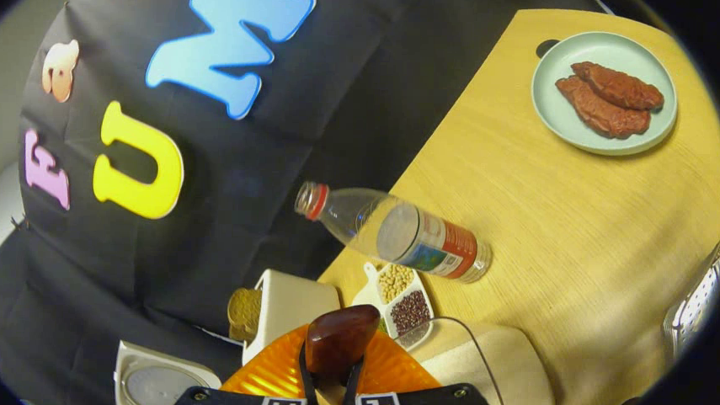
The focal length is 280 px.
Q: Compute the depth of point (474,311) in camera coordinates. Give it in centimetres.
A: 27.0 centimetres
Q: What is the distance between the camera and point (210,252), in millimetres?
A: 664 millimetres
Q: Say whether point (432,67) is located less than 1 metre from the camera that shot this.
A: yes
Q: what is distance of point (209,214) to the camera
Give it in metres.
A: 0.620 metres
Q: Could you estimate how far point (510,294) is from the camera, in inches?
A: 9.5 inches
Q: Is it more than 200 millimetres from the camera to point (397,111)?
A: yes
